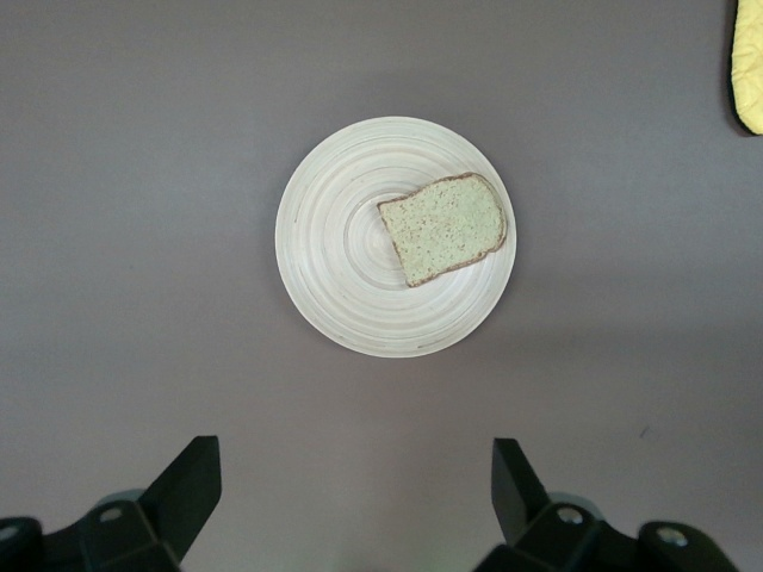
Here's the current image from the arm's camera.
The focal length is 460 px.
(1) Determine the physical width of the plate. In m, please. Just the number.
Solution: 0.299
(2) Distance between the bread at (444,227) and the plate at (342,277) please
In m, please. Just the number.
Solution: 0.148
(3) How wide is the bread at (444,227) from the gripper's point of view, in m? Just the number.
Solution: 0.142
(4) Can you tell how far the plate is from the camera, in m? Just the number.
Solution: 0.613
